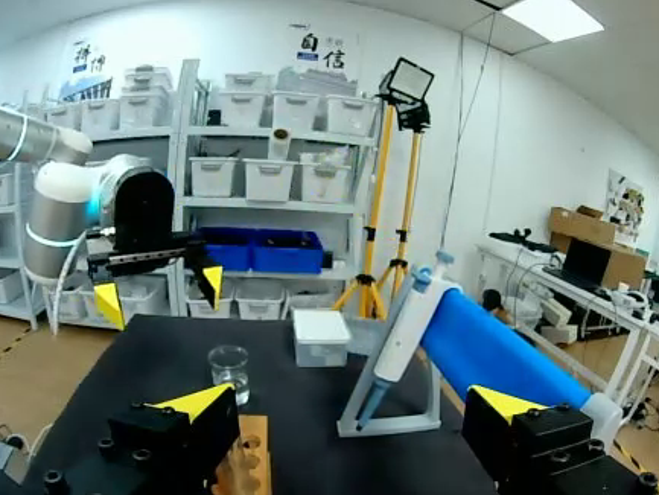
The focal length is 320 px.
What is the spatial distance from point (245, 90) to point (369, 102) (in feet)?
2.45

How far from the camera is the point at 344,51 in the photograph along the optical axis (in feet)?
7.11

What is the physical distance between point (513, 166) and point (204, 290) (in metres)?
3.06

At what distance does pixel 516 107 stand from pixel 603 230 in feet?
5.47

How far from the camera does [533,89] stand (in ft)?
8.06

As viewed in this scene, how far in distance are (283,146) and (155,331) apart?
1.22 m

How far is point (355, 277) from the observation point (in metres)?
1.91

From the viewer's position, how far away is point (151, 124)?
168.7 centimetres

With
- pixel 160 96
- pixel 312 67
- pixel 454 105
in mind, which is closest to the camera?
pixel 160 96

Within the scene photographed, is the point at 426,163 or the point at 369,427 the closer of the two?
the point at 369,427

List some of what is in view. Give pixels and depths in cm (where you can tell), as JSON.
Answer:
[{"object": "beaker", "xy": [227, 373]}, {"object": "white box", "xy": [320, 335], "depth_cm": 60.1}]

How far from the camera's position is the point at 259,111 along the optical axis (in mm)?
1803

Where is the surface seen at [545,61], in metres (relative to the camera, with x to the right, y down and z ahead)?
(2.010, -1.872, 2.193)

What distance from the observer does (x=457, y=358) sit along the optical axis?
0.25 m

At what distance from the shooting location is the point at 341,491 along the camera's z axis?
316 millimetres

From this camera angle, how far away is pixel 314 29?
2.09 meters

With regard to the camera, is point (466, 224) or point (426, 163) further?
point (466, 224)

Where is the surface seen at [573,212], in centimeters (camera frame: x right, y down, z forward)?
(231.9, -39.9, 243.3)
